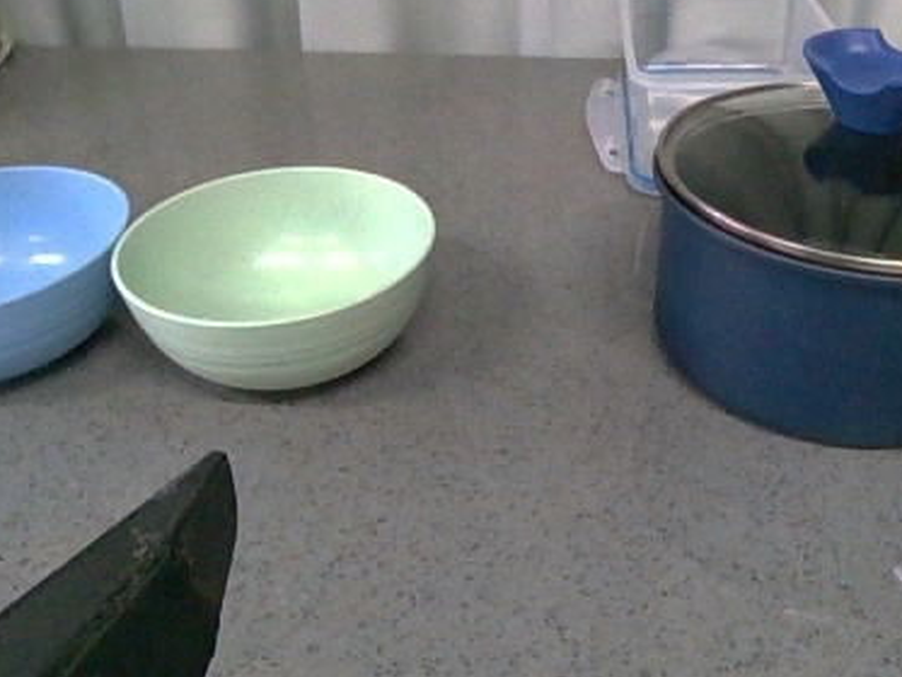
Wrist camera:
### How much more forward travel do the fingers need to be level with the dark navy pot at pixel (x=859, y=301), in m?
0.208 m along the approach axis.

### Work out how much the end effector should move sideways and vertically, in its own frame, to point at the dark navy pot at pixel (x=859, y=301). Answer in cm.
You'd move 10.5 cm right and 11.0 cm down.

